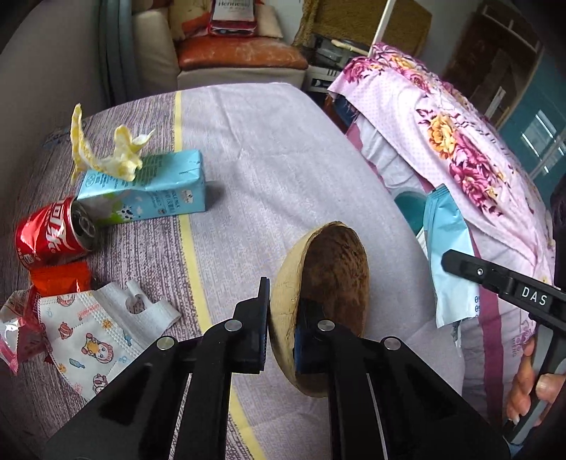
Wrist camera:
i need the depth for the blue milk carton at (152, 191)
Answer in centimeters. 15.5 cm
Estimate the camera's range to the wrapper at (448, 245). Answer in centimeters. 13.7 cm
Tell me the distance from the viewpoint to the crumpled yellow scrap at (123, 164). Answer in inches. 5.1 in
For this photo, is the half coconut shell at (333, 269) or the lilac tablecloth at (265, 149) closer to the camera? the half coconut shell
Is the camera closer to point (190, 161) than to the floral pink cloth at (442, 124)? yes
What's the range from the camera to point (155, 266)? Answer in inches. 6.6 in
